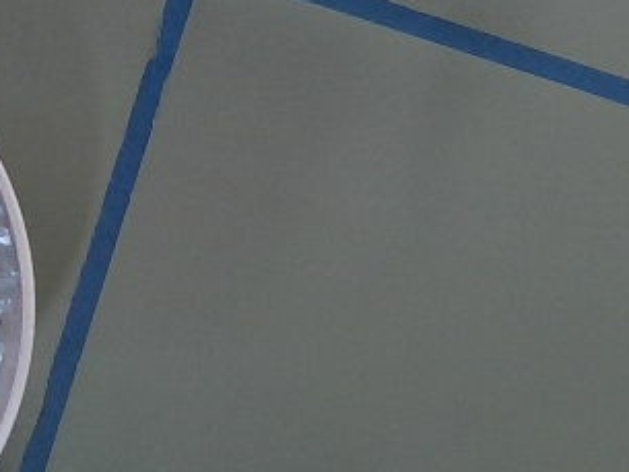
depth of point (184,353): 38.4 centimetres
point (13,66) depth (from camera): 36.1 centimetres
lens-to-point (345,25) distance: 38.2 centimetres
